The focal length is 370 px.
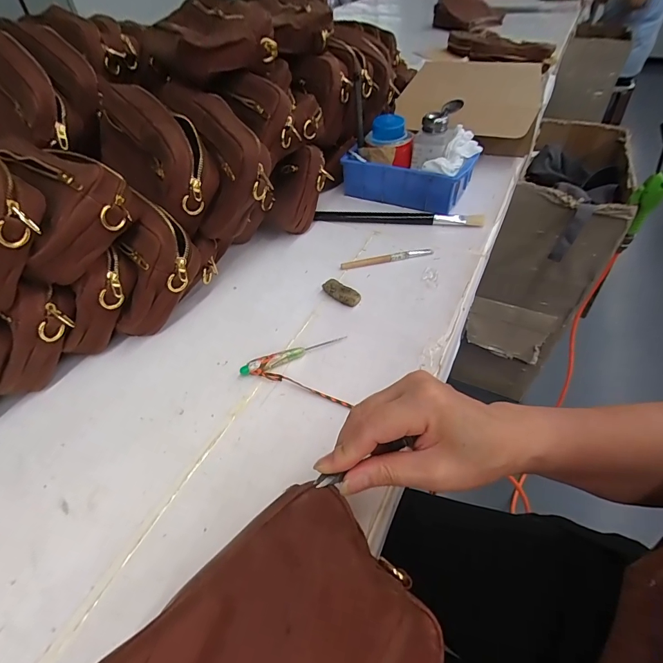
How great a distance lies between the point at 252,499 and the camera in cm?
30.2

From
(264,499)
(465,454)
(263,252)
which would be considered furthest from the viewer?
(263,252)

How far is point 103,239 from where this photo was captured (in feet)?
1.180

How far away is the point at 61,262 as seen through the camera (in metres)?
0.349

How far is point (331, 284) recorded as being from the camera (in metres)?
0.466

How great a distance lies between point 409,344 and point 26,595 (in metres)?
0.374

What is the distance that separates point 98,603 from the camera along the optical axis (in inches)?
10.19

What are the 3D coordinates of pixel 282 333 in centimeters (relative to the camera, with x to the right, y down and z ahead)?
(-5.7, 0.2, 43.2)

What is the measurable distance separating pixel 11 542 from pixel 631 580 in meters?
0.471

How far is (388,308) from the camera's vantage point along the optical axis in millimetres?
448

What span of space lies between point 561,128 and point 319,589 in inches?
51.20

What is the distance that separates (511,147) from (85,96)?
688 mm

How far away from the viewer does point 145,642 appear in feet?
0.557

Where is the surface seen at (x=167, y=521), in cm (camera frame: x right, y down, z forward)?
(-12.8, 14.8, 29.2)

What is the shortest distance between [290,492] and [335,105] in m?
0.597

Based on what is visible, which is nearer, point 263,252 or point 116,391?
point 116,391

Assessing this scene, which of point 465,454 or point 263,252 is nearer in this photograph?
point 465,454

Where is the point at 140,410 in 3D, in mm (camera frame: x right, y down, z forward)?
(-186, 78, 365)

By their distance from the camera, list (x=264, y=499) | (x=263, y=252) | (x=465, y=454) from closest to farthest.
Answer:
(x=465, y=454) < (x=264, y=499) < (x=263, y=252)

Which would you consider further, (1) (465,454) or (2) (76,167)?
(2) (76,167)

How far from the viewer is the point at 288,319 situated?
0.451 meters

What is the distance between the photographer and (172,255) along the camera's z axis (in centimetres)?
40.1

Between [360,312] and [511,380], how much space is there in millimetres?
991
